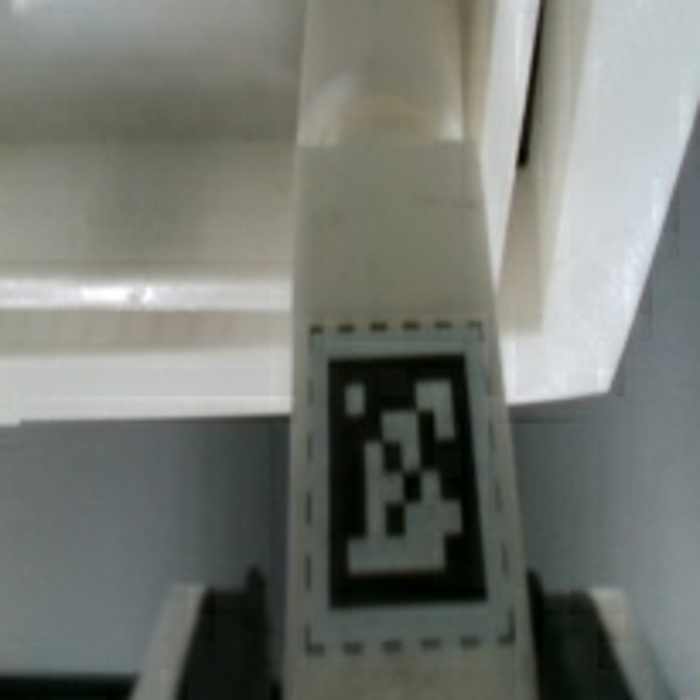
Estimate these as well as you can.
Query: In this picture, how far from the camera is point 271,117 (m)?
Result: about 0.137 m
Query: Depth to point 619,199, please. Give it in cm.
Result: about 10.5 cm
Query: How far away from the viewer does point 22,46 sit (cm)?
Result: about 13.1 cm
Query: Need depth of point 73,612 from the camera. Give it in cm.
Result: about 38.5 cm
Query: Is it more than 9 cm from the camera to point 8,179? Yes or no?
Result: yes
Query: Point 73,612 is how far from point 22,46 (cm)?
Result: about 31.5 cm
